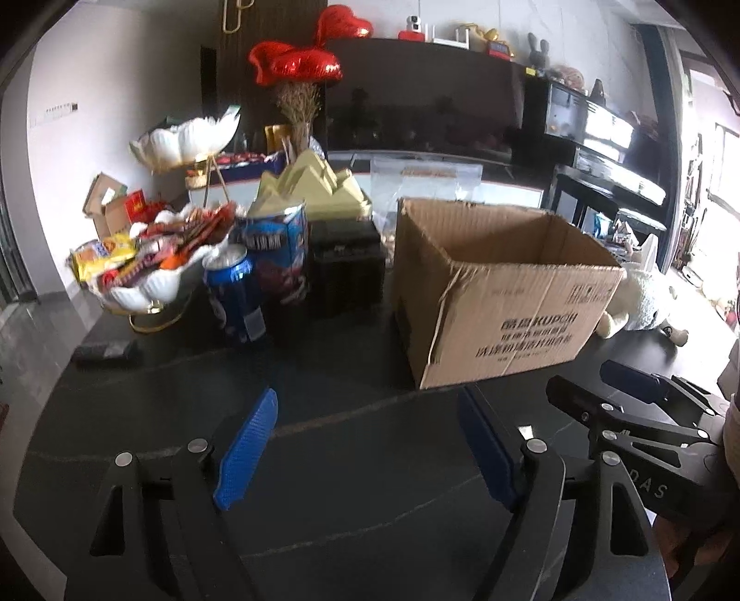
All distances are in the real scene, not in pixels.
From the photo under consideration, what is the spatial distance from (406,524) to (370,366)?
176 millimetres

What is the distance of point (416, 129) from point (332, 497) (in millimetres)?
1676

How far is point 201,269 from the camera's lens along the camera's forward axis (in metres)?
0.295

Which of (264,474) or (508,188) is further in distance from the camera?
(508,188)

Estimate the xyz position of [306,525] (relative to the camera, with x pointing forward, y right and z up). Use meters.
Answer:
(0.178, -0.048, -0.170)

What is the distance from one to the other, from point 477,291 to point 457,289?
18mm

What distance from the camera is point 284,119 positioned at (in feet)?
4.203

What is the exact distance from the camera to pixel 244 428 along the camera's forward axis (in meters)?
0.082

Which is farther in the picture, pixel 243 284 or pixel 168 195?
pixel 168 195

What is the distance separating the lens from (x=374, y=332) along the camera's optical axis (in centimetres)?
35.7

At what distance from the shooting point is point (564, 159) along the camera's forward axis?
1.085 m

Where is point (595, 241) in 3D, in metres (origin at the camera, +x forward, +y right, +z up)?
(0.255, 0.278, 0.089)

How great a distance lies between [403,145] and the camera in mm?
1405

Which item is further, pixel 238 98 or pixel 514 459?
pixel 238 98

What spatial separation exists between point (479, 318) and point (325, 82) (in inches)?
61.38

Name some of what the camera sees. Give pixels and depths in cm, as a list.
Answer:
- open-topped cardboard box (503, 296): 20.9 cm
- blue snack carton (278, 245): 32.7 cm
- white shell-shaped bowl (148, 282): 24.9 cm
- blue can (234, 291): 27.9 cm
- black case (347, 268): 38.5 cm
- yellow-green mountain-shaped ornament (315, 189): 41.7 cm

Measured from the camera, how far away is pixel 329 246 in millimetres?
382

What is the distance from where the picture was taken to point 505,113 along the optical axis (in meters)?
1.232
